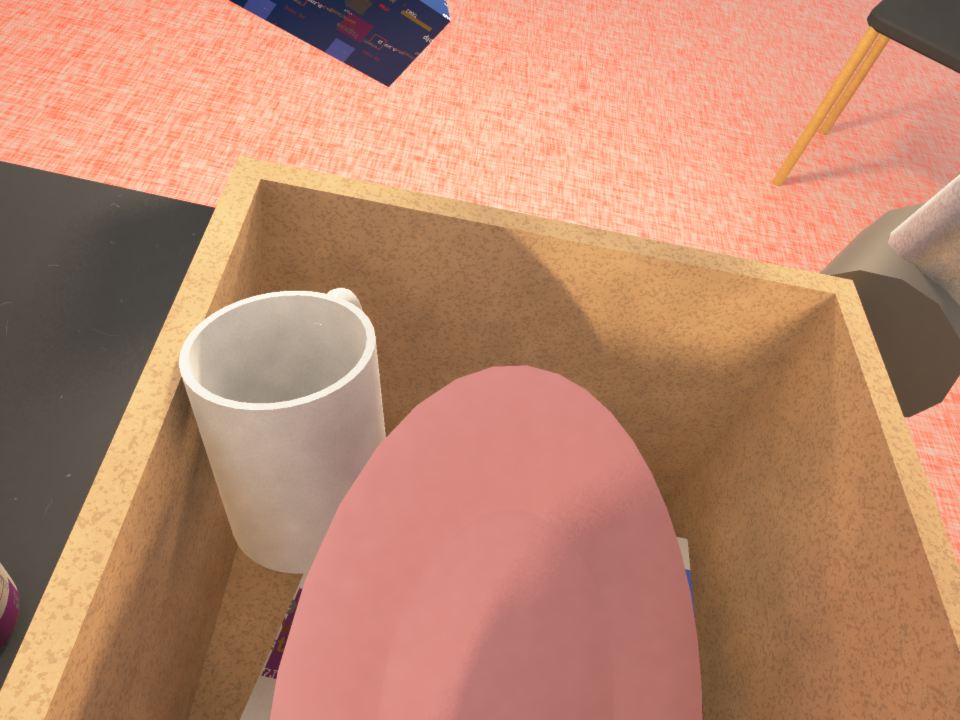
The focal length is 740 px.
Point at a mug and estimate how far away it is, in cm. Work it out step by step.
Location: (291, 442)
Edges: (208, 458), (381, 401)
Size in pixels = √((381 − 208)² + (458 − 401)²) = 182 px
Real size ≈ 6.4 cm
Distance = focal length × real size ÷ size in pixels = 740 × 6.4 ÷ 182 = 26.0 cm
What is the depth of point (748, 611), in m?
0.387
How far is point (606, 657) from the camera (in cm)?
30.8
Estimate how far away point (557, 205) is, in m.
1.724
